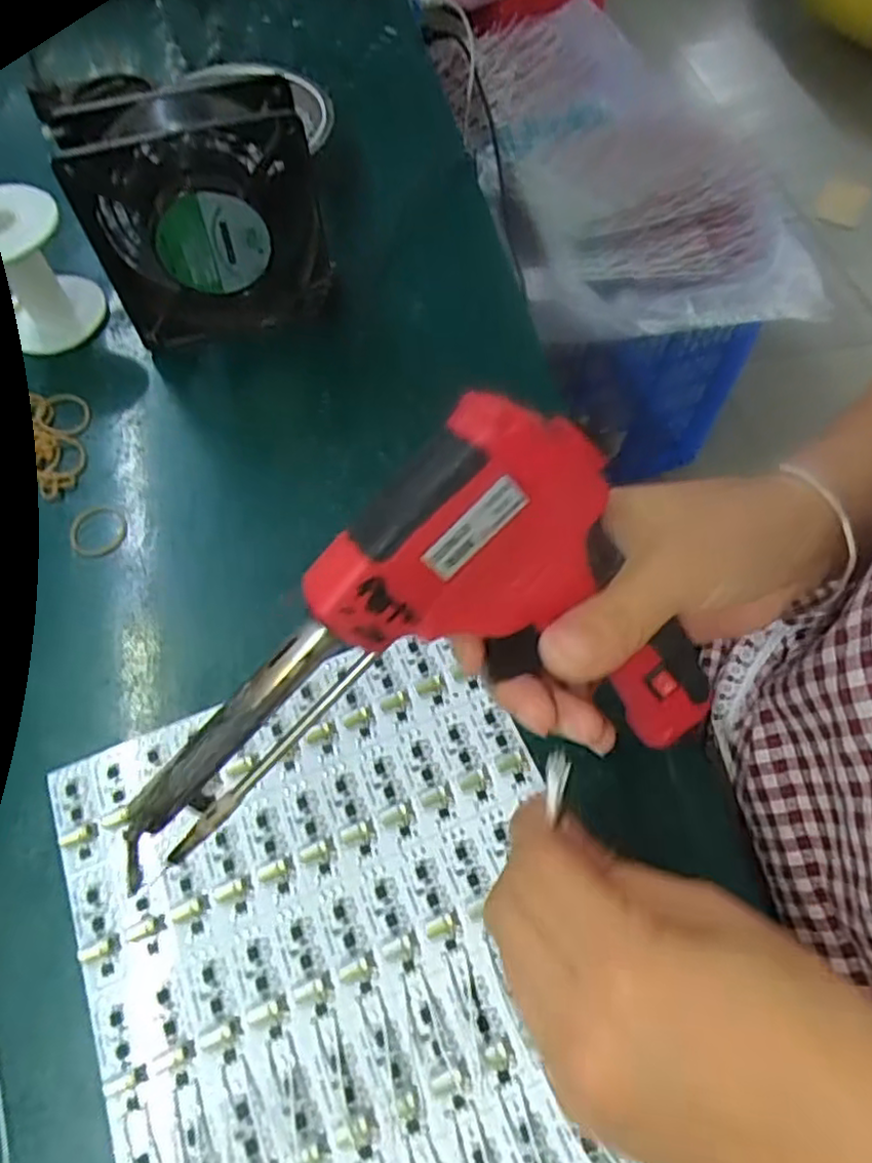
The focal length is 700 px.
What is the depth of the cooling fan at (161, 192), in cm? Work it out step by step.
Opposite edges: (34, 111), (333, 111)
Actual size: about 16.9 cm
Size in pixels = 333 - 34 = 299 px
Depth = focal length * actual size / size in pixels = 700 * 16.9 / 299 = 39.6 cm
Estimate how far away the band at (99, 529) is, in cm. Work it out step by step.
Opposite edges: (69, 532), (128, 532)
Actual size: about 3.1 cm
Size in pixels = 128 - 69 = 59 px
Depth = focal length * actual size / size in pixels = 700 * 3.1 / 59 = 36.8 cm
